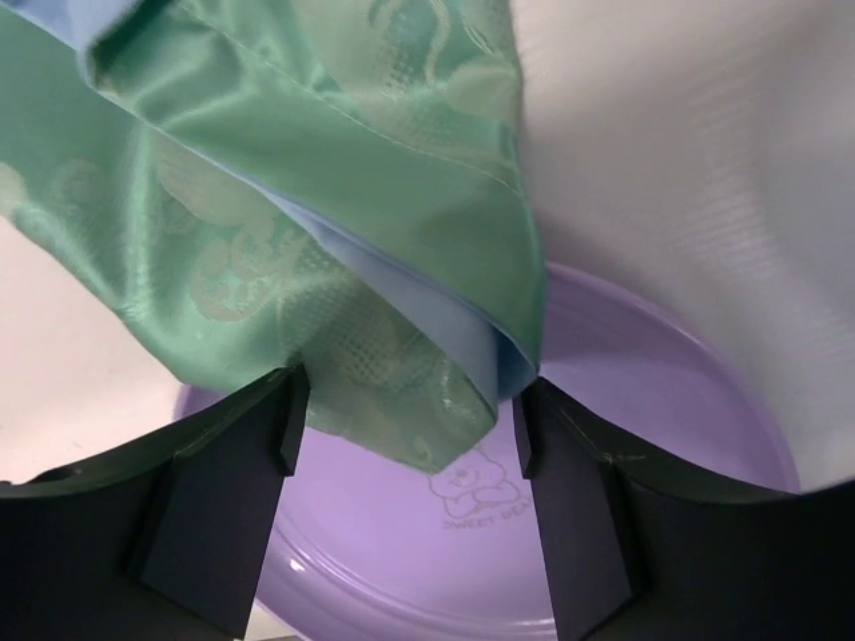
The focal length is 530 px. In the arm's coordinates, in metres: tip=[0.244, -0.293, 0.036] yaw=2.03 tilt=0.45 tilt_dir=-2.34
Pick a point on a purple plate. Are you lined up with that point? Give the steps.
Purple plate: at (388, 553)
Spot straight below the gripper: (406, 384)
Offset right in the image ≈ -0.014 m
Offset up in the image ≈ -0.099 m
Image right, in the arm's axes = (cos(yaw), sin(yaw)) = (cos(2.03), sin(2.03)) = (-0.443, 0.896)
Image up, in the arm's axes = (-sin(yaw), cos(yaw)) = (-0.896, -0.443)
Move = offset right × image right + offset up × image up = -0.014 × (-0.443, 0.896) + (-0.099) × (-0.896, -0.443) = (0.095, 0.031) m
New position = tip + move = (0.244, -0.293) + (0.095, 0.031) = (0.339, -0.262) m
Distance to move = √(0.095² + 0.031²) = 0.100 m
Lined up (within 0.02 m)? 0.100 ≥ 0.02, so no
